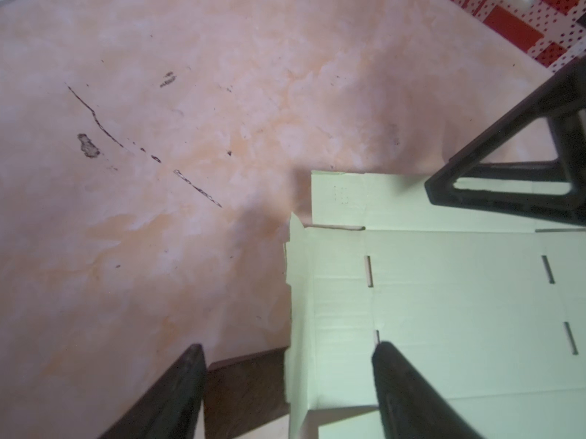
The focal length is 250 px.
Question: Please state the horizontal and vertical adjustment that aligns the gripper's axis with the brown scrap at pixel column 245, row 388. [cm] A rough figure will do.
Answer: 2 centimetres to the left / 4 centimetres down

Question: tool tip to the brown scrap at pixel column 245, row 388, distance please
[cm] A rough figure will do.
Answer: About 5 centimetres

